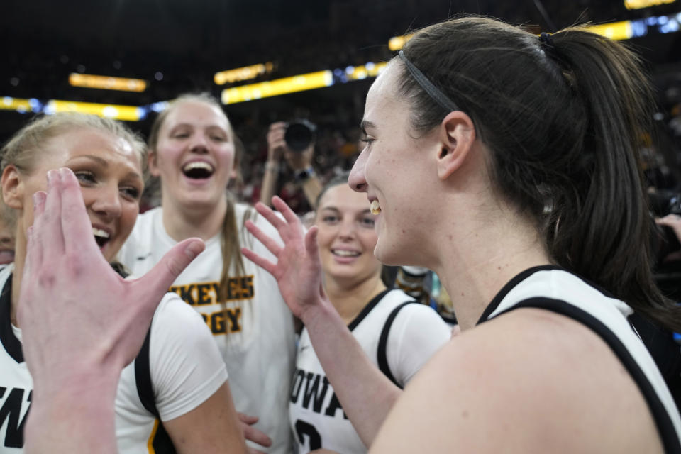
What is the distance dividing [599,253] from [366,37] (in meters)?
13.0

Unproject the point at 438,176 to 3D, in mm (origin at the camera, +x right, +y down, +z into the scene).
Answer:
(183, -93, 943)

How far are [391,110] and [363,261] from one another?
3.17ft

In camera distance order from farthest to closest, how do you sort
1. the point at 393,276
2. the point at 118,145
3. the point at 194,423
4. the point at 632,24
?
the point at 632,24
the point at 393,276
the point at 118,145
the point at 194,423

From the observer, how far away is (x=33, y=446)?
668 mm

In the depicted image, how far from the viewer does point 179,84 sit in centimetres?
1570

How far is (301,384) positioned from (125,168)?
872mm

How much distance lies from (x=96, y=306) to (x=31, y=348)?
0.34ft

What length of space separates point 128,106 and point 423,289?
15566mm

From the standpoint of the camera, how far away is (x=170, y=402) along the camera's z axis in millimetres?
1152

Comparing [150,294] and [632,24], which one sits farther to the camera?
[632,24]

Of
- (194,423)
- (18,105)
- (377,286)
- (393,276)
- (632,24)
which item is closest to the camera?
(194,423)

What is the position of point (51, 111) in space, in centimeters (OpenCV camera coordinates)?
(-790, -317, 1384)

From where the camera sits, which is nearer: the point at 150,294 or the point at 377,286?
the point at 150,294

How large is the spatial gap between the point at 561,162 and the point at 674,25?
1100cm

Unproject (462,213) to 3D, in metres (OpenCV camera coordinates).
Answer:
(0.23, -0.02, 0.93)

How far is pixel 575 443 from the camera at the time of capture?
580mm

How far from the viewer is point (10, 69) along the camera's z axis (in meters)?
13.8

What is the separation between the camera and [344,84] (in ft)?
42.0

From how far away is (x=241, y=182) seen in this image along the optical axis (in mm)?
3072

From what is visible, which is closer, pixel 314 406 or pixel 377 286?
pixel 314 406

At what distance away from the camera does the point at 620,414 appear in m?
0.61

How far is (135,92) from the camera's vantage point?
1597 cm
